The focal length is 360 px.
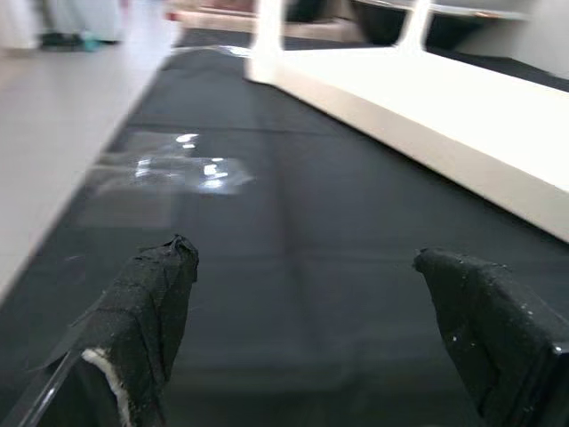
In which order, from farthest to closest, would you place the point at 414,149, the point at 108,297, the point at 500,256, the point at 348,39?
the point at 348,39, the point at 414,149, the point at 500,256, the point at 108,297

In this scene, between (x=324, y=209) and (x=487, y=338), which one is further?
(x=324, y=209)

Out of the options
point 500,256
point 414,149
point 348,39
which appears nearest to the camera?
point 500,256

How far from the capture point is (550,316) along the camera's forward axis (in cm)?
6.5

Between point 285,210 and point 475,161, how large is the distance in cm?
16.1

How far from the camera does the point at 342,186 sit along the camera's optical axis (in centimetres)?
28.8

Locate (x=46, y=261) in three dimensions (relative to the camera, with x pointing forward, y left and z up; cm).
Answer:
(19.2, 13.0, -2.5)

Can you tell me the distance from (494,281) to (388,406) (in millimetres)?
102

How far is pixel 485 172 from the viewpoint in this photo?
0.29 metres

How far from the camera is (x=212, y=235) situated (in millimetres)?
225

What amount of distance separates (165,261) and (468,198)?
0.875 ft

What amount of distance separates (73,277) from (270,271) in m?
0.10

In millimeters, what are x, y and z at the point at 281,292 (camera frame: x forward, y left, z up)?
(193, 5, -41)

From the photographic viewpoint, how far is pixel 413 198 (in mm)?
281

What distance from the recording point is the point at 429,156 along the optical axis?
321 mm

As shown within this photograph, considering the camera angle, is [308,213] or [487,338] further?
[308,213]

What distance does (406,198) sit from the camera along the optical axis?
11.03 inches

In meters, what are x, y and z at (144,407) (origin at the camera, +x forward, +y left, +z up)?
(0.068, 0.027, -0.036)

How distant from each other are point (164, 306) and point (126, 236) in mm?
157

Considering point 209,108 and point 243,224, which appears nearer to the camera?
point 243,224

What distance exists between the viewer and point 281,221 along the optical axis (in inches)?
9.58

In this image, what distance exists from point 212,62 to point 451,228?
431 mm

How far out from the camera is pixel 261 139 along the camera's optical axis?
0.34 metres
